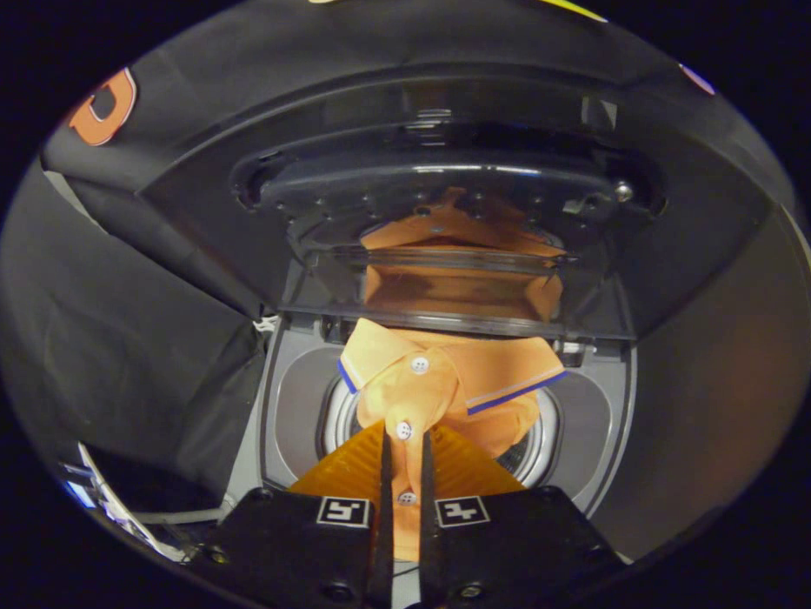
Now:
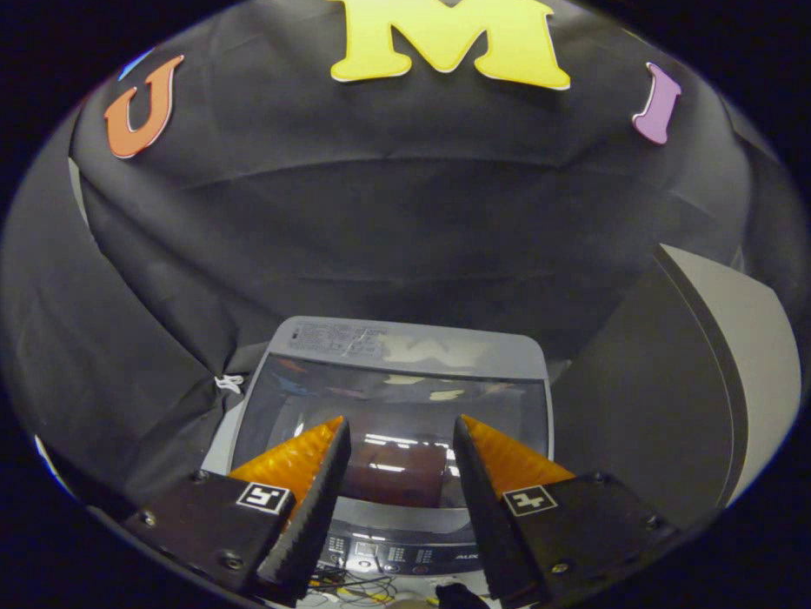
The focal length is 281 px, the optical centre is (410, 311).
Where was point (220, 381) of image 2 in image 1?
[259, 324]
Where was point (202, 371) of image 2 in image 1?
[239, 318]
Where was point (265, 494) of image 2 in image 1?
on the gripper
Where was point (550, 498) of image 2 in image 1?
on the gripper
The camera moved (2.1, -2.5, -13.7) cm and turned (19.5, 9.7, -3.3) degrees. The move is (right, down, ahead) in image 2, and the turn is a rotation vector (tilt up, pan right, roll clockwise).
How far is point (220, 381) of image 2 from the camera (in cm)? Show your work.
In image 1: (259, 324)
Lens distortion: too large to triangulate
Depth by eye ≈ 95.4 cm
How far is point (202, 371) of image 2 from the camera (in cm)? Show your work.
In image 1: (239, 318)
Lens distortion: too large to triangulate
Depth by eye ≈ 86.3 cm
